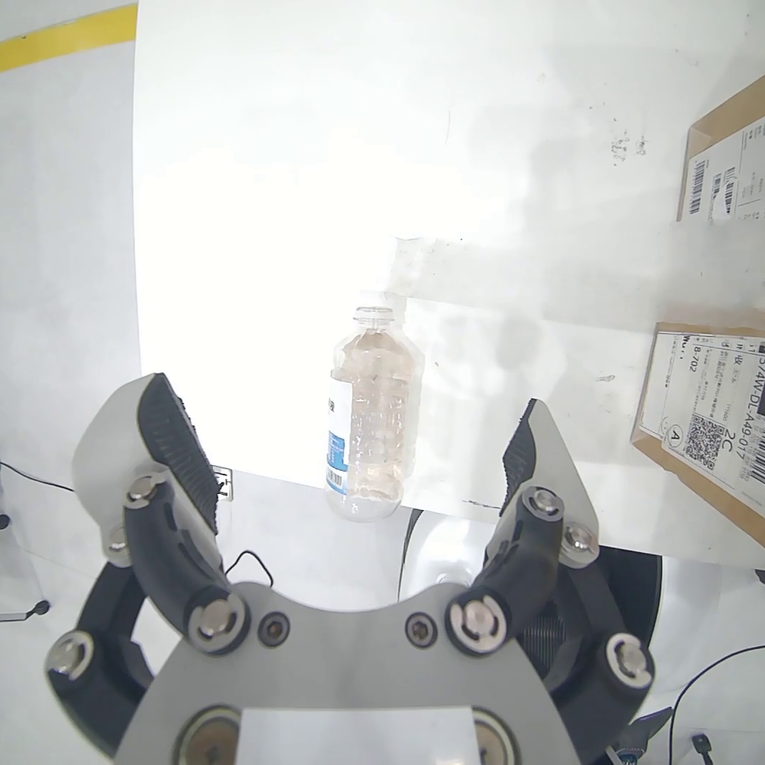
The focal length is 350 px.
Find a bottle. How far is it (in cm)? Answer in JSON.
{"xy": [374, 365], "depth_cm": 26.0}
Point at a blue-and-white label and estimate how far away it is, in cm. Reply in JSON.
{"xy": [339, 391], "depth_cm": 25.7}
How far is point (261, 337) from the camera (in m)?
0.322
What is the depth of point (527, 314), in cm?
26.9
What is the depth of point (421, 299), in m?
0.284
